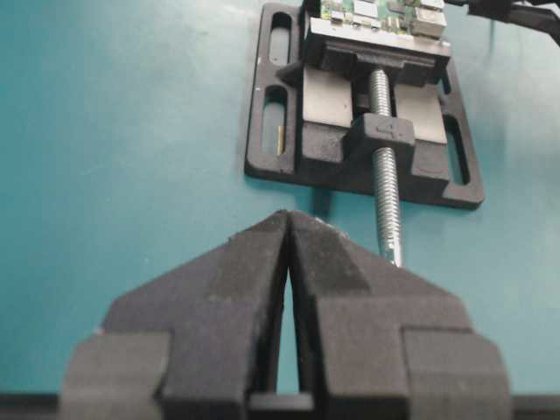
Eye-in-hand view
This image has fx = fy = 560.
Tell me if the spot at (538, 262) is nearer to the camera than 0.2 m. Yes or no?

no

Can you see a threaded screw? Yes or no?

yes

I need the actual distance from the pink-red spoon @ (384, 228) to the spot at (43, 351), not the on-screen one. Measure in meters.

No pink-red spoon in view, so I can't say.

